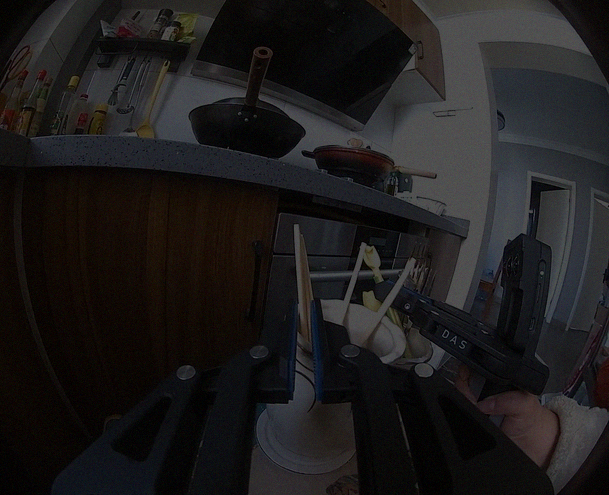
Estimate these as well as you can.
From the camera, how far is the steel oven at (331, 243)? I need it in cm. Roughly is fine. 50
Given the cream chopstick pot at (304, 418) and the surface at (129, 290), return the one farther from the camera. surface at (129, 290)
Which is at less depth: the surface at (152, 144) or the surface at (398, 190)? surface at (152, 144)
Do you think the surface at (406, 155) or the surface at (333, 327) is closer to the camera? surface at (333, 327)
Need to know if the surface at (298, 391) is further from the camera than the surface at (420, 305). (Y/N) N
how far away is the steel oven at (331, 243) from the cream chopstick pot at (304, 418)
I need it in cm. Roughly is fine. 40
